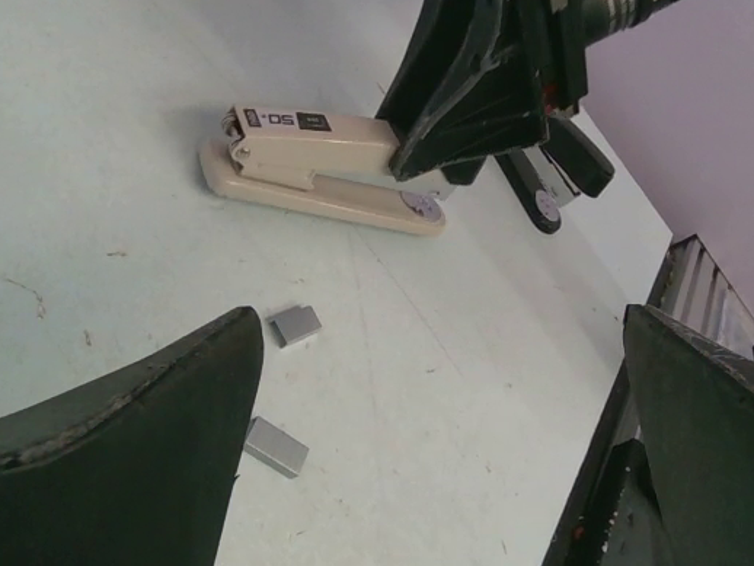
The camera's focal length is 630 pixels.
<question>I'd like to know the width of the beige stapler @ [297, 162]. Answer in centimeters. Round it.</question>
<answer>5</answer>
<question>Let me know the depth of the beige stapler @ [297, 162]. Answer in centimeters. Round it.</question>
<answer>29</answer>
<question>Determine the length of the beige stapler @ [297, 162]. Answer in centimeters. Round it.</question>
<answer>14</answer>
